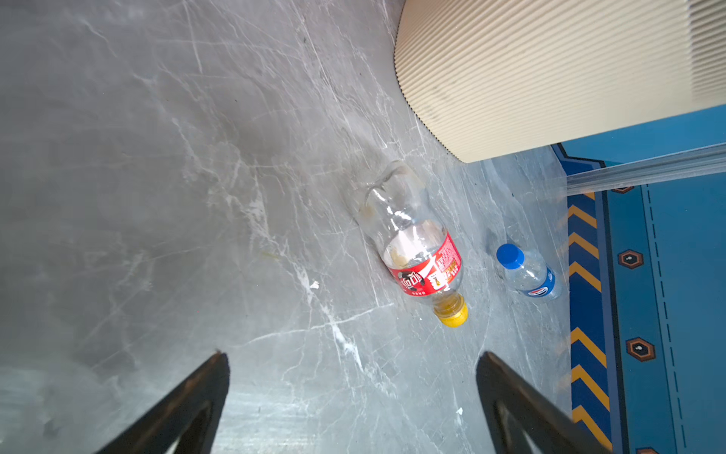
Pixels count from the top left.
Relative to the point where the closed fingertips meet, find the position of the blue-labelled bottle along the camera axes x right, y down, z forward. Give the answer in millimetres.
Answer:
(250, 22, 265)
